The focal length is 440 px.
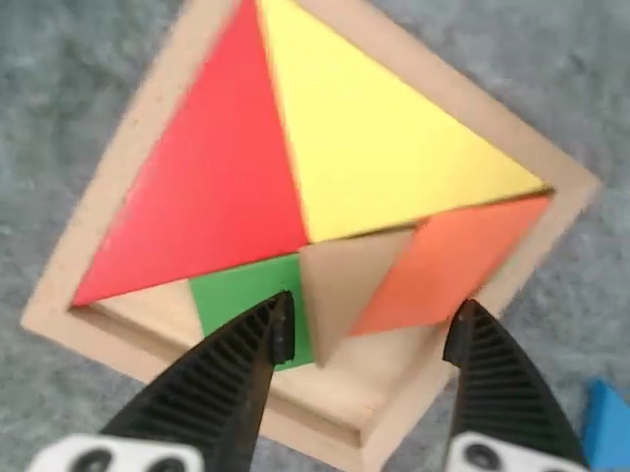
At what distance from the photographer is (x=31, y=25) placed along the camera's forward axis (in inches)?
4.45

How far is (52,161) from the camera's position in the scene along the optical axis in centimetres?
12.2

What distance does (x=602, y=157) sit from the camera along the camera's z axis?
0.451ft

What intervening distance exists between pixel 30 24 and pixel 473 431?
0.459 ft

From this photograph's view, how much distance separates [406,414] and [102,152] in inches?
4.78

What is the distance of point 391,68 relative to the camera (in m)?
0.116

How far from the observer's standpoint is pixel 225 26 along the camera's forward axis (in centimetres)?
10.9

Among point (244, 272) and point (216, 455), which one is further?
point (244, 272)

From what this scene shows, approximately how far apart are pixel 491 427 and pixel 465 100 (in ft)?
0.269

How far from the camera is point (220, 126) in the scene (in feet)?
0.378

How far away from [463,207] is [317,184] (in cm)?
4.3

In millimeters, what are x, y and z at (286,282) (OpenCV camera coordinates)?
(-11, 13, 128)

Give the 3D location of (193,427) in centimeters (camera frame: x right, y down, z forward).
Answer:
(-2.4, 3.4, 8.0)

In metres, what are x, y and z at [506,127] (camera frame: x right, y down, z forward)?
(0.050, -0.030, 0.123)

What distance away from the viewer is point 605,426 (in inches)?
6.10

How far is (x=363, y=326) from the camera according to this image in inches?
5.26

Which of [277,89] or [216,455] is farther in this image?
[277,89]

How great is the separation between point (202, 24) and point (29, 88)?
0.050 meters

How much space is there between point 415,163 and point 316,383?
3.08 inches

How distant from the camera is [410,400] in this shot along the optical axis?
0.144 m

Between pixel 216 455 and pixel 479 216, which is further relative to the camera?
pixel 479 216
